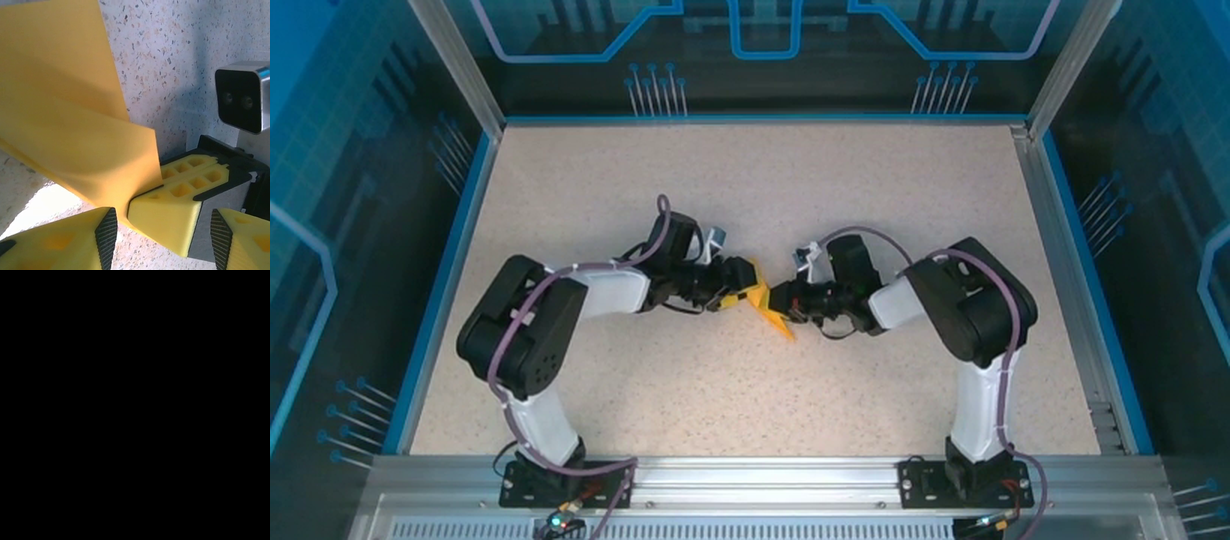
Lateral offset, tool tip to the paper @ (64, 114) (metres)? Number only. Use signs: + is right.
-0.042

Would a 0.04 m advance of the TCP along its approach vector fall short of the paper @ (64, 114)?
no

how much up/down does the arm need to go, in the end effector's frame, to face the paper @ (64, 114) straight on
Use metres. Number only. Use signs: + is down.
-0.039

